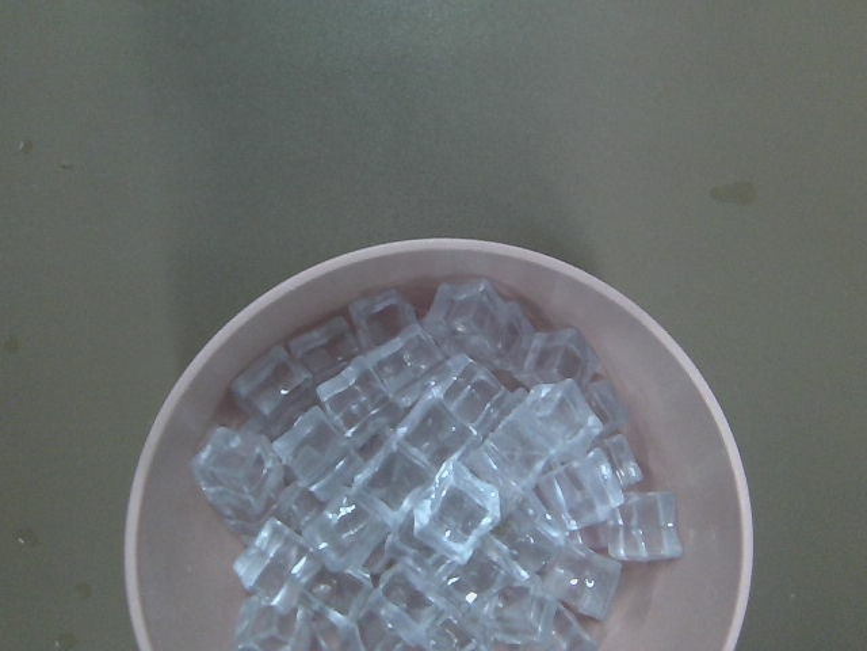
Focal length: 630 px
Operator: Can you tell whether the ice at <642, 528> is broader than 5cm?
Robot: no
Operator: If I'm looking through this camera, how far away is the ice at <642, 528>? Report lengths in centimeters. A rough figure will do. Digits only.
Robot: 24
